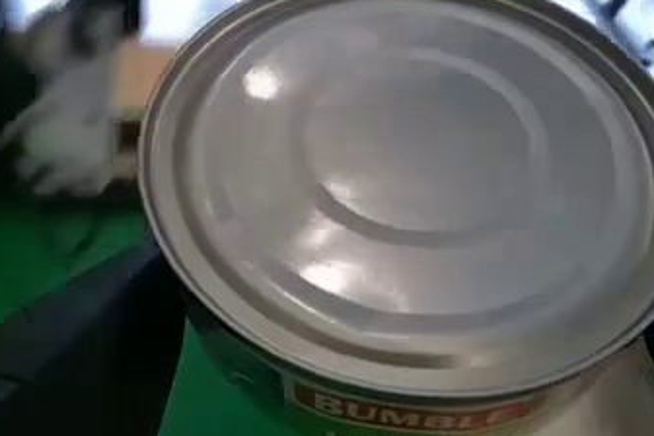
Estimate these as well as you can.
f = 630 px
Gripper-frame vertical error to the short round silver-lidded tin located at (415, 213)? Up by 1.6 cm.
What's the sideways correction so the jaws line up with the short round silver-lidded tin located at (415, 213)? Left by 0.3 cm.
